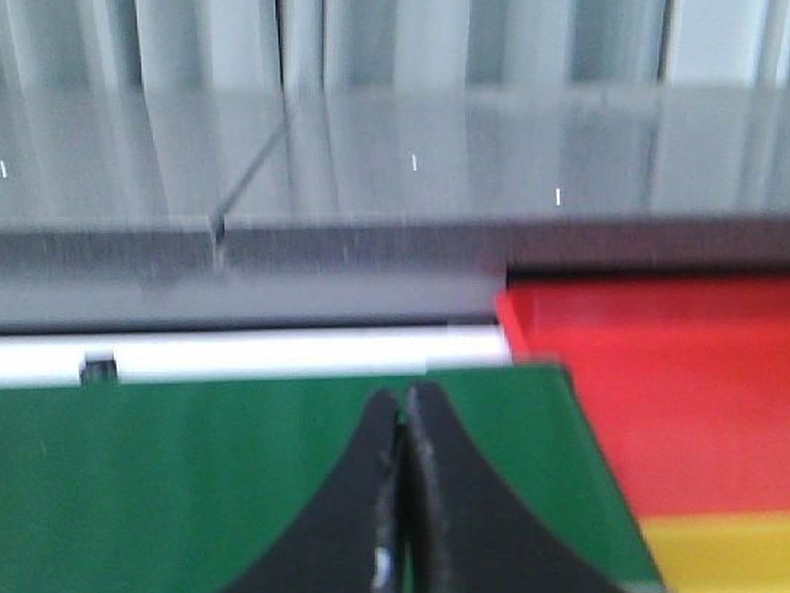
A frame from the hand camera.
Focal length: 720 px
Query: Based on the wrist camera, what up or down move of the end effector aligns it with the yellow tray near column 768, row 564?
Result: Down: 183 mm
Query: What's the lateral misalignment of the red tray near column 709, row 381 relative to the jaws?
Result: Right: 209 mm
Query: Along the approach vector, what's the offset from the TCP to the yellow tray near column 768, row 564?
Result: Roughly 165 mm
